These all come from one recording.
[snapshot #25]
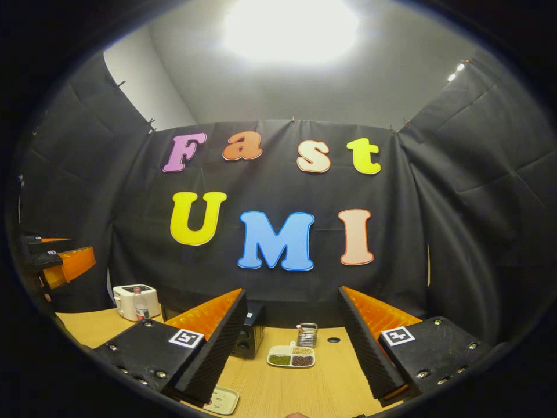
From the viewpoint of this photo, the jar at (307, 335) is 53.2 centimeters away.
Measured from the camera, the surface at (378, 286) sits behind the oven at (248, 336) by 28.7 centimeters.
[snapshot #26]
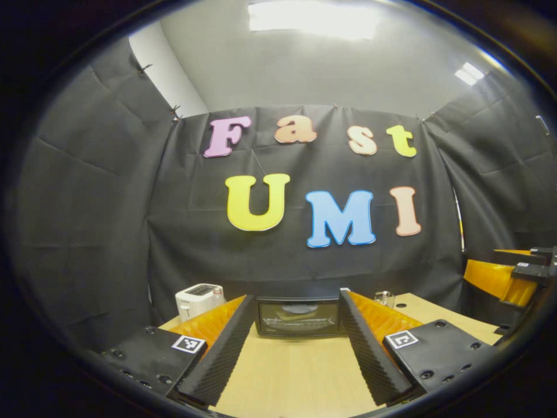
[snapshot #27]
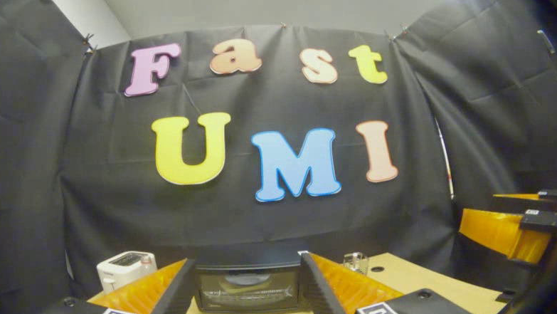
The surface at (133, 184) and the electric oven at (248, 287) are 72.8 centimeters apart.
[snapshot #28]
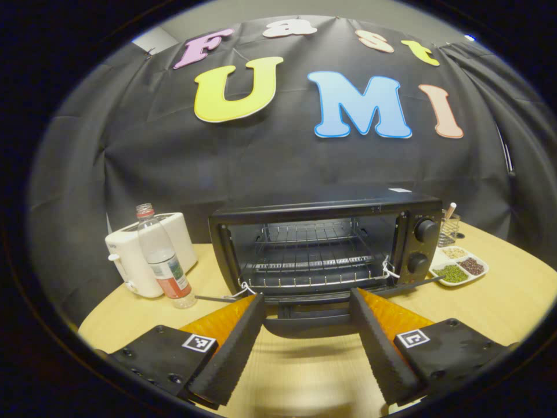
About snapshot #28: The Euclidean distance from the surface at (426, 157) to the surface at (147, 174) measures 109.1 centimeters.
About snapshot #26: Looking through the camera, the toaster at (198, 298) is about 58.4 centimeters away.
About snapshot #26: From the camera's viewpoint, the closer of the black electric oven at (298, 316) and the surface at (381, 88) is the black electric oven at (298, 316).
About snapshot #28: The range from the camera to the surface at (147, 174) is 60.7 centimeters.
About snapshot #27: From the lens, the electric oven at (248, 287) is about 48.9 centimeters away.
